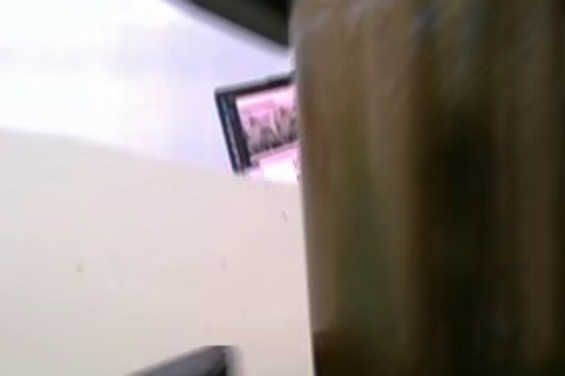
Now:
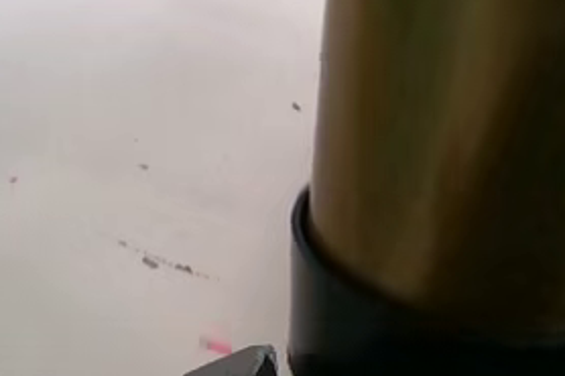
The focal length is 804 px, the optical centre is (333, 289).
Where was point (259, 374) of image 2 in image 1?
on the gripper
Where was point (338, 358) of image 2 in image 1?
on the gripper
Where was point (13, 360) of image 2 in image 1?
out of view
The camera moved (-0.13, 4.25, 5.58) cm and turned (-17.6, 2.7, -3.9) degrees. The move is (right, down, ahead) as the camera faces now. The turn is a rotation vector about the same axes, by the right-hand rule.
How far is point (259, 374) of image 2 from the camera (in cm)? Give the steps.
Match in image 1: it moves with the camera, so can't triangulate
Depth ≈ 8.6 cm
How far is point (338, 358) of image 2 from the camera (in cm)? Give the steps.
Match in image 1: it moves with the camera, so can't triangulate
Depth ≈ 6.8 cm
